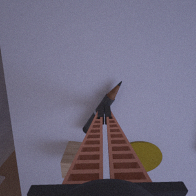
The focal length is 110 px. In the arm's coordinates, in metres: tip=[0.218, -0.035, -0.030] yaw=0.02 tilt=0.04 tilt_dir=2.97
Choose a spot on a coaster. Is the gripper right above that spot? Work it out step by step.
Coaster: pixel (148, 154)
Where the gripper would land: (104, 109)
Gap right in the image ≈ 0.089 m
Gap up in the image ≈ -0.119 m
Image right, in the arm's axes = (cos(yaw), sin(yaw)) = (cos(0.02), sin(0.02)) = (1.000, 0.020)
Image up, in the arm's axes = (-sin(yaw), cos(yaw)) = (-0.020, 1.000)
Move = gap right · image right + gap up · image up = 0.089 · (1.000, 0.020) + (-0.119) · (-0.020, 1.000) = (0.091, -0.117) m
Goal = tip + move = (0.218, -0.035) + (0.091, -0.117) = (0.309, -0.152) m
Distance to move = √(0.091² + (-0.117)²) = 0.148 m
Lined up (within 0.02 m)? 0.148 ≥ 0.02, so no
